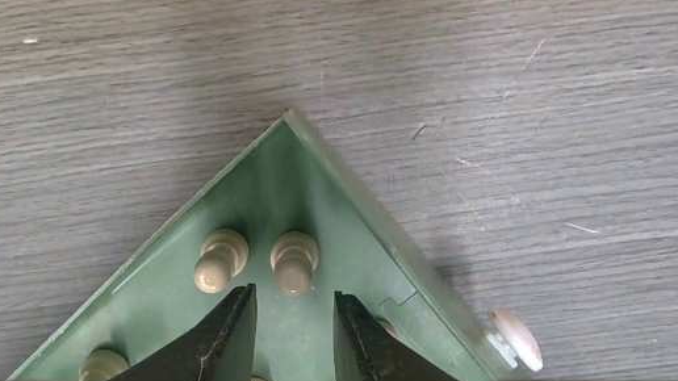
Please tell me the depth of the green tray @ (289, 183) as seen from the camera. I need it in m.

0.168 metres.

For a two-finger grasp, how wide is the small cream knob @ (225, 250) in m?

0.013 metres.

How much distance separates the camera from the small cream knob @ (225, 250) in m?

0.160 metres.

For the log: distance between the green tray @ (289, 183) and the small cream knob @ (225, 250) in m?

0.030 metres.

